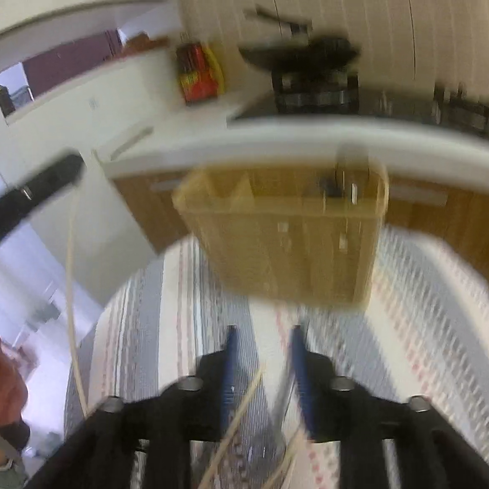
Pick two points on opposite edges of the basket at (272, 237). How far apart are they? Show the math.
Real span: about 14.6 cm
Edge pixels: (277, 299), (281, 164)
Span in pixels = sqrt((281 - 277)^2 + (299 - 164)^2) = 135 px
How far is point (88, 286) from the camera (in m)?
0.559
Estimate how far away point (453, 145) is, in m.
0.290
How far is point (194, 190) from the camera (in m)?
0.253
